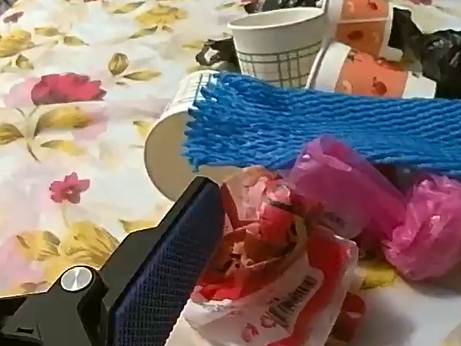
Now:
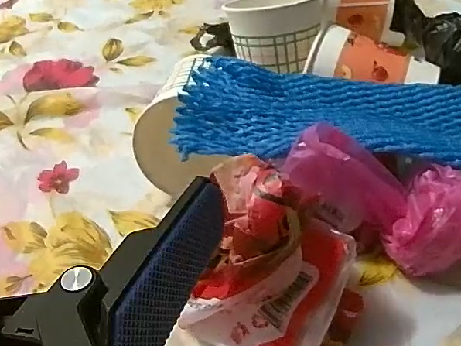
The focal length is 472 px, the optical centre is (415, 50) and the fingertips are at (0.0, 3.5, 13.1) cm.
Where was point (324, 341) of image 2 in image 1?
[328, 340]
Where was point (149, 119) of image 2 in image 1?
[160, 133]
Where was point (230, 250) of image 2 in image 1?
[242, 254]
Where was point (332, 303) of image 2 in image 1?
[336, 304]
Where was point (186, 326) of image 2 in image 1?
[198, 327]
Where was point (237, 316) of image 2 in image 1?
[247, 317]
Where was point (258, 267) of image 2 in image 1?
[267, 270]
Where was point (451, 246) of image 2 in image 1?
[449, 252]
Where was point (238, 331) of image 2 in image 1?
[248, 331]
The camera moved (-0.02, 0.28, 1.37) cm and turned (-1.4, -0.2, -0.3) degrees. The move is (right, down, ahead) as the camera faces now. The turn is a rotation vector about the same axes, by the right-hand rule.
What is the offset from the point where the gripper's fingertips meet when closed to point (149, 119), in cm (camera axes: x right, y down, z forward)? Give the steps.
In image 1: (160, 133)
Lens distortion: too large to triangulate
Depth ≈ 21.4 cm
Right of the camera ≈ -13.7 cm
Down from the camera ≈ 3.5 cm
Offset = (right, down, depth) - fingertips = (-13.7, 3.5, 21.4) - (0.0, 3.5, 13.1) = (-13.7, 0.0, 8.3) cm
Between the fingers? no
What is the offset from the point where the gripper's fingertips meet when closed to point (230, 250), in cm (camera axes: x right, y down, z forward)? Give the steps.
In image 1: (242, 254)
Lens distortion: large, but it mostly cancels out here
With the camera's turn undone = (242, 254) rotated by (1.4, 0.2, 0.3) degrees = (245, 239)
Disparity in x = 245 - 230 = 15 px
Pixels from centre = 245 - 415 = -170 px
Depth = (focal length · move right - pixels from centre · move ahead) / disparity = (472 · (-0.02) - (-170) · 1.37) / 15 = (-9.44 - (-232.9)) / 15 = 223.46 / 15 = 14.9 cm
Right of the camera ≈ -6.6 cm
Down from the camera ≈ 7.2 cm
Offset = (right, down, depth) - fingertips = (-6.6, 7.2, 14.9) - (0.0, 3.5, 13.1) = (-6.6, 3.7, 1.8) cm
Between the fingers? no
